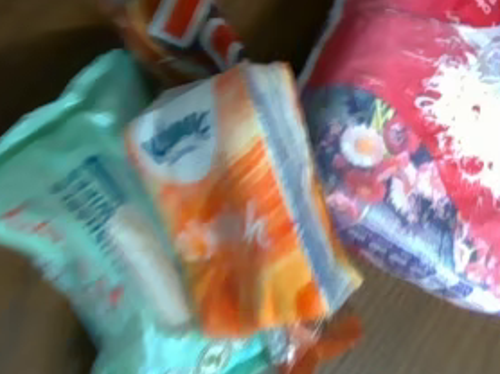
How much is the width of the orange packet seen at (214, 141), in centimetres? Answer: Approx. 4.6 centimetres.
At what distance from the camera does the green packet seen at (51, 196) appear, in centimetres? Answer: Approx. 17.0 centimetres.
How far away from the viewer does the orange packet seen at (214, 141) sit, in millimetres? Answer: Approx. 160 millimetres.
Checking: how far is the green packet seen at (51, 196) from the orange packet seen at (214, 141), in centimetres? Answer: Approx. 5.3 centimetres.
